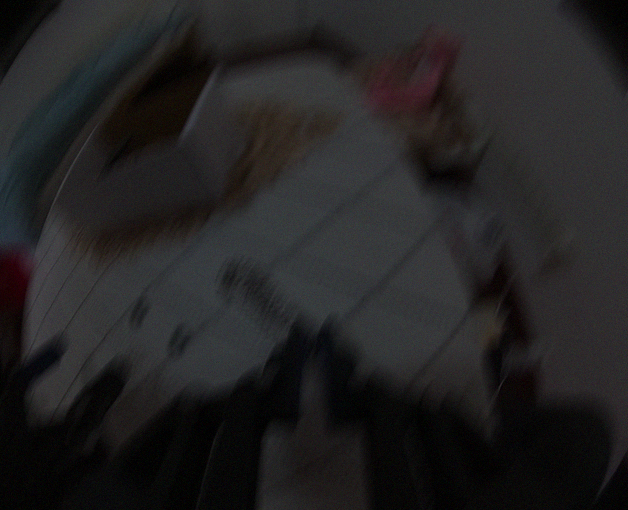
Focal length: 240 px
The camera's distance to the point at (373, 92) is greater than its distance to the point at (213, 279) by 40 cm.
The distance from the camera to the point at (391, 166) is 19 cm.
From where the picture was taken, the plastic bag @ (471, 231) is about 45 cm away.
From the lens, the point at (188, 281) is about 16 cm away.
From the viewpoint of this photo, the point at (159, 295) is 16 cm away.
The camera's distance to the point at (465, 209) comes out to 49 cm.
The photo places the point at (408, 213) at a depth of 17 cm.
